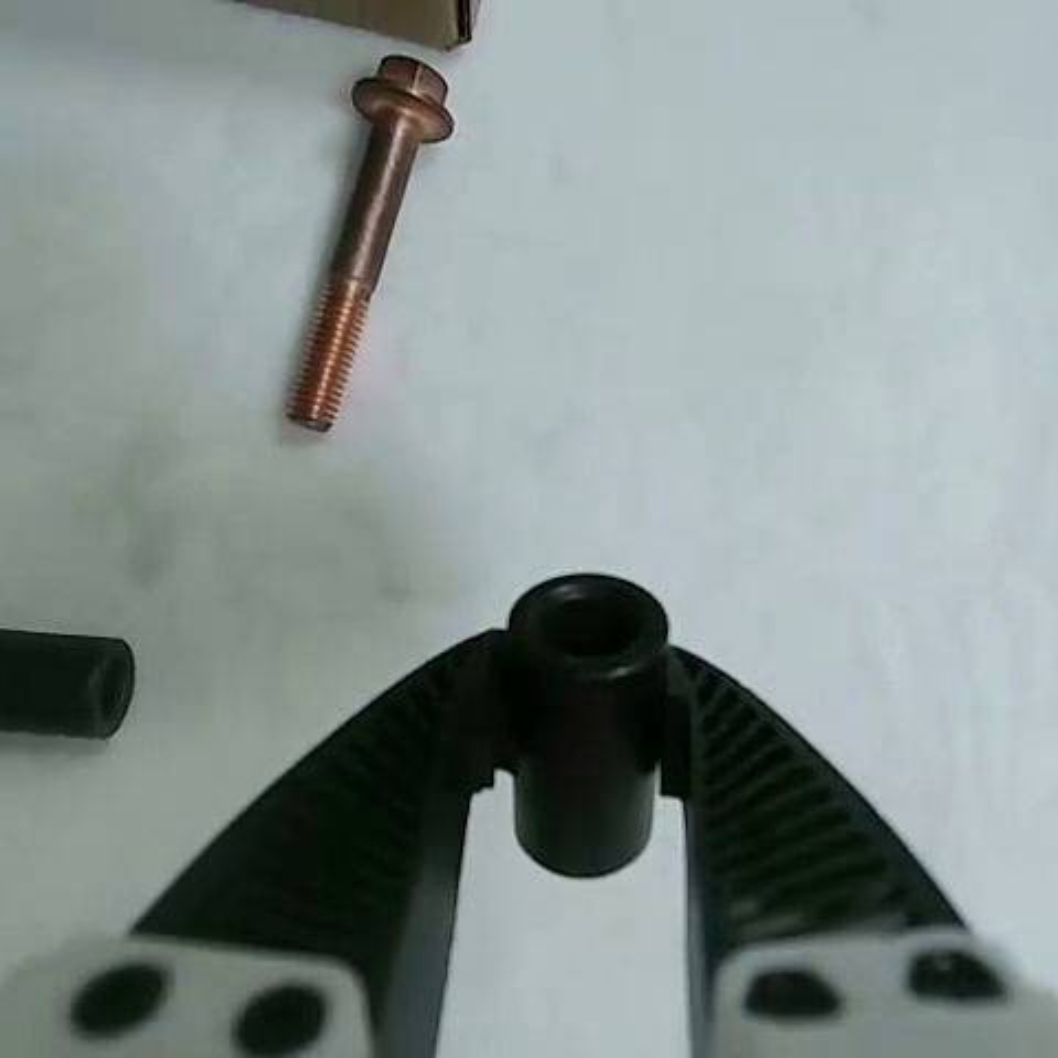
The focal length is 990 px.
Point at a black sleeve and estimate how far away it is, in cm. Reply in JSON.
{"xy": [12, 682], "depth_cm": 17.3}
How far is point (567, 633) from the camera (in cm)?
13.2
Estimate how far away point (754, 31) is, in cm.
22.8
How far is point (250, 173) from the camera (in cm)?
21.1
